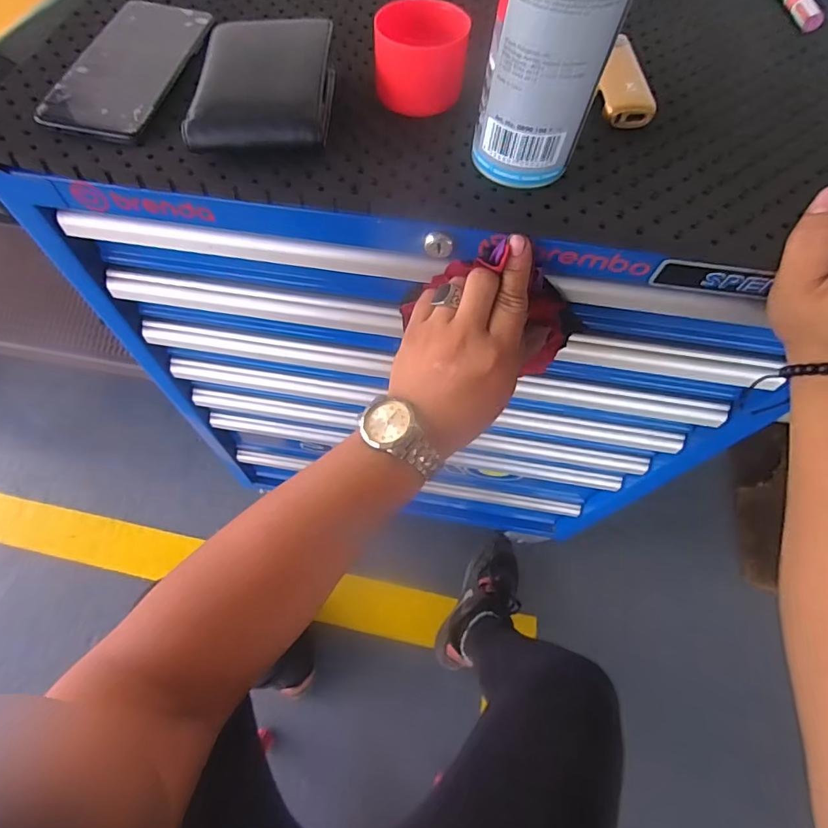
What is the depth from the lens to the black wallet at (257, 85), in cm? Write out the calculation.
Edge pixels: (197, 85), (334, 84)
Real size across the line of sight ≈ 9.3 cm
Size in pixels = sqrt((334 - 197)^2 + (85 - 84)^2) = 137 px
Focal length ≈ 480 px
Depth = focal length * real size / size in pixels = 480 * 9.3 / 137 = 32.6 cm
